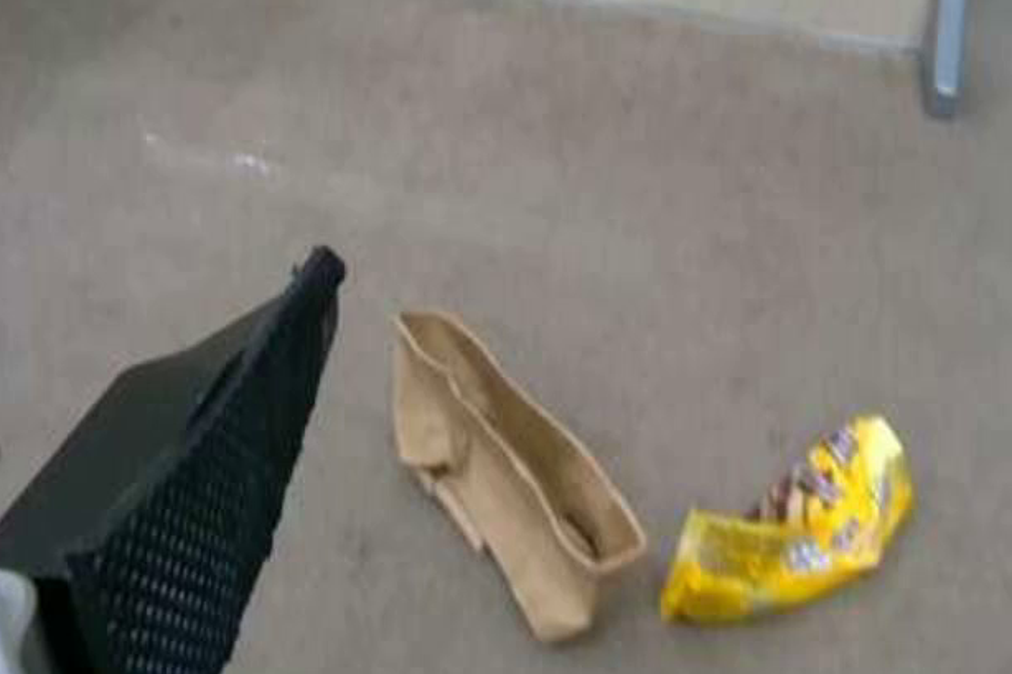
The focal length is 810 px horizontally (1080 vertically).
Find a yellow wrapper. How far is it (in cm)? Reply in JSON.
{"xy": [793, 526], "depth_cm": 51.0}
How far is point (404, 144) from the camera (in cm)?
82.8
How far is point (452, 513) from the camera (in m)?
0.523
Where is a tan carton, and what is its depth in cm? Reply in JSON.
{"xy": [516, 493], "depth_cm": 49.8}
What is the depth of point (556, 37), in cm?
101.1
